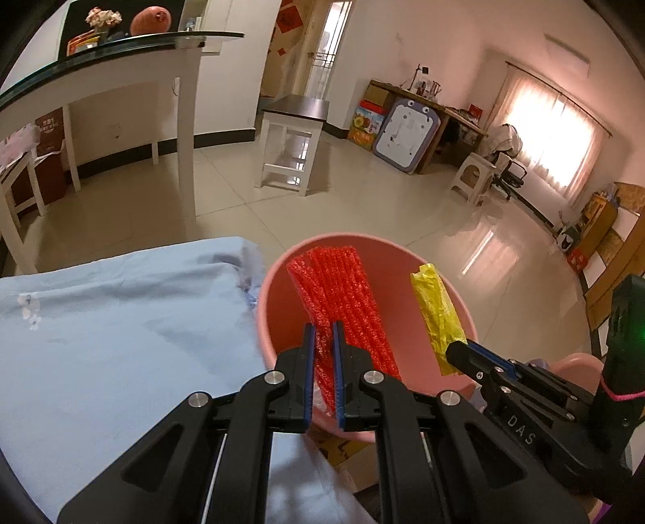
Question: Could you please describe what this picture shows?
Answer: A black gripper reaches toward a pink tub holding a red, bumpy-textured item and a yellow packet, beside a light-blue cloth in a bright room with a shiny tiled floor.

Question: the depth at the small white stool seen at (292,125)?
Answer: 102.5 centimetres

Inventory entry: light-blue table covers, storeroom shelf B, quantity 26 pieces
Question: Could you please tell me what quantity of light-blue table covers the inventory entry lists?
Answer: 26 pieces

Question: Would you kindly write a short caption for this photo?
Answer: A robotic gripper over a pink tub in a bright, tiled room.

